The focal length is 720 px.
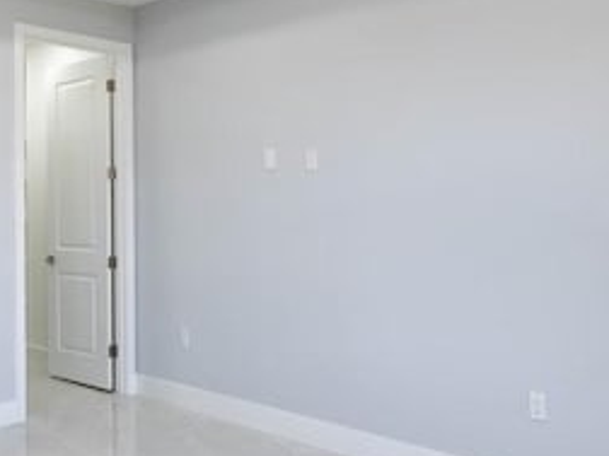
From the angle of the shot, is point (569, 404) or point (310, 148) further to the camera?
point (310, 148)

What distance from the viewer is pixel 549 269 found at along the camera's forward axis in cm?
328

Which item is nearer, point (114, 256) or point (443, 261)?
point (443, 261)

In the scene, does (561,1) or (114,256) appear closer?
(561,1)

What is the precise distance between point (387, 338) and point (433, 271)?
1.51ft

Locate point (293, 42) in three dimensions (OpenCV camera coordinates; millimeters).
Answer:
(-75, -1104, 4221)

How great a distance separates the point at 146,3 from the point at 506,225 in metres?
3.09

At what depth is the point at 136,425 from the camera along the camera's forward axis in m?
4.46

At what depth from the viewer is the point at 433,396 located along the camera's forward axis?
3677 mm

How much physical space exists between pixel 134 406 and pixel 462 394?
2.36 m

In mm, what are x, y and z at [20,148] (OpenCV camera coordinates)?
(-1844, -518, 4504)

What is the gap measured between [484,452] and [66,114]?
3865mm

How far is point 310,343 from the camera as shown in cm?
420

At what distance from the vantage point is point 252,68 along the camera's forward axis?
175 inches

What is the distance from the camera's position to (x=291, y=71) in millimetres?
4248

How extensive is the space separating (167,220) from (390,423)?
2108 millimetres

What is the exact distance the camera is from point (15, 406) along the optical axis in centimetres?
445

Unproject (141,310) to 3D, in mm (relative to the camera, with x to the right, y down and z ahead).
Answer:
(-1203, 594, 5216)

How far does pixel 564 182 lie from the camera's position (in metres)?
3.23

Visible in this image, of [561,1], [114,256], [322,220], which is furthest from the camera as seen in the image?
[114,256]

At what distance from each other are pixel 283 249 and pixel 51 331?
247cm

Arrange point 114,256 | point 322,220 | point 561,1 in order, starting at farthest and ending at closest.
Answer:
point 114,256 → point 322,220 → point 561,1

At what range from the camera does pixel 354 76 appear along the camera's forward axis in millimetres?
3943
